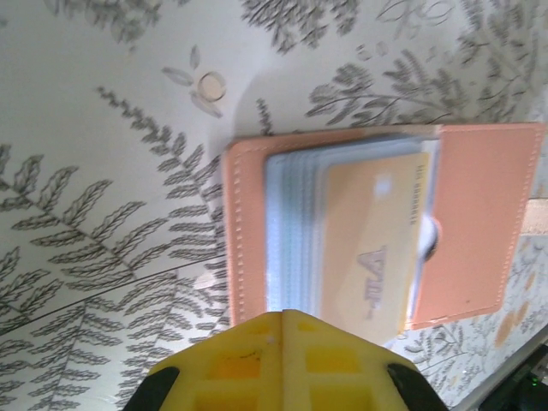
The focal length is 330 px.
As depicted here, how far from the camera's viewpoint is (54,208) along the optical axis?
0.250 ft

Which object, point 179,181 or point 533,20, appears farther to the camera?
point 533,20

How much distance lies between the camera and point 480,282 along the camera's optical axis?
0.164 m

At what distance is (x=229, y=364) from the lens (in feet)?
0.239

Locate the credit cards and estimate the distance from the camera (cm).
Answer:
[368,240], 11.1 cm

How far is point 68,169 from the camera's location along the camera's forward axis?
0.076 metres

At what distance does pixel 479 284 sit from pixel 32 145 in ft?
0.611

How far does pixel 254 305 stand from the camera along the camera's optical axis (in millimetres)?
114

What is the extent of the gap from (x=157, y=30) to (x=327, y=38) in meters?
0.056

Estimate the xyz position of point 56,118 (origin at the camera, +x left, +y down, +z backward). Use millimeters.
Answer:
(48, -19, -72)

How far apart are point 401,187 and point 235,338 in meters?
0.075

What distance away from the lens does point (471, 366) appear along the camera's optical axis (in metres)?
0.291

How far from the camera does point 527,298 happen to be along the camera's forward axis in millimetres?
347

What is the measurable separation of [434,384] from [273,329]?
23.4cm

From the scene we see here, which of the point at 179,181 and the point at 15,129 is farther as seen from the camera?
the point at 179,181

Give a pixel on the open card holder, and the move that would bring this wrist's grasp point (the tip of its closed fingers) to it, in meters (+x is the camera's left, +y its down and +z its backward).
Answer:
[475,223], offset (-0.088, -0.027, -0.056)

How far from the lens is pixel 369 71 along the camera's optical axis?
12.5 centimetres

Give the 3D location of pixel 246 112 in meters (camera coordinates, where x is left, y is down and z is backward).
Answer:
(0.009, -0.028, -0.099)
